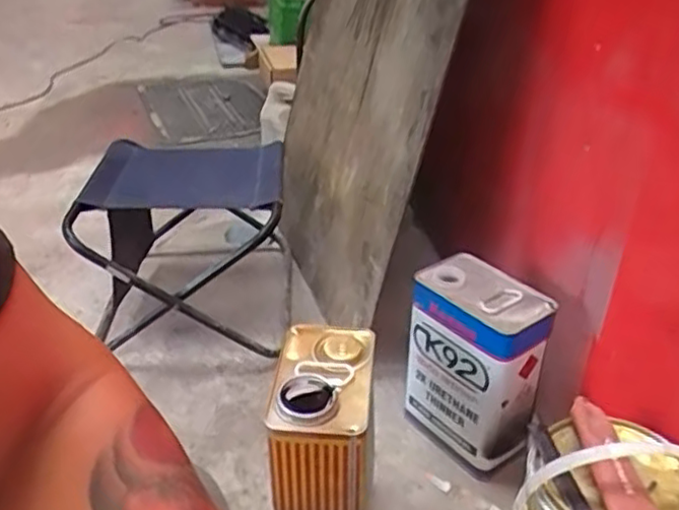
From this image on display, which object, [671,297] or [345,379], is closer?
[345,379]

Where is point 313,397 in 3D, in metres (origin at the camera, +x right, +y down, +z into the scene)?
(-0.027, 0.145, 0.697)

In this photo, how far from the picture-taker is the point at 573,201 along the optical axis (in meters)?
0.904

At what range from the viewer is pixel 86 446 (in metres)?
0.281

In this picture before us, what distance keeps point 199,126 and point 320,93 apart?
70.3cm

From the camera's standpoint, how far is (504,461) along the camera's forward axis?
0.924m

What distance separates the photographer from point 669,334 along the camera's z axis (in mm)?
912

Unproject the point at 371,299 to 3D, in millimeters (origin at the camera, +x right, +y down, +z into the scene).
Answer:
(49, 66, 1029)

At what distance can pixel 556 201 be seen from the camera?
0.934 m

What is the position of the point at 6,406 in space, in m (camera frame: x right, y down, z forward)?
(-0.135, 0.061, 0.277)

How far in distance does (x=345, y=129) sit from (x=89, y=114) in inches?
44.40

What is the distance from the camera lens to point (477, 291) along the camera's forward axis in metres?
0.872

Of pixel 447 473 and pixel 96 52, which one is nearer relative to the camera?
pixel 447 473

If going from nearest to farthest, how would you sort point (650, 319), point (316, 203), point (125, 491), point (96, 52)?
point (125, 491), point (650, 319), point (316, 203), point (96, 52)

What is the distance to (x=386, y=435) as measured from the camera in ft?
3.206

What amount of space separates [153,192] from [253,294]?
0.847 ft

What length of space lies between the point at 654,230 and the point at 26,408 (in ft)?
2.380

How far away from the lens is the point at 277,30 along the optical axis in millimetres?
1541

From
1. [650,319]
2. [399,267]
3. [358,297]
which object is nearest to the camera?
[650,319]

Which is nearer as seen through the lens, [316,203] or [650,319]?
[650,319]

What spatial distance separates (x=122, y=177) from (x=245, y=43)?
1258 mm

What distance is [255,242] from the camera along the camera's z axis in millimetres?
994

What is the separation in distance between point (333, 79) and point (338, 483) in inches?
27.03
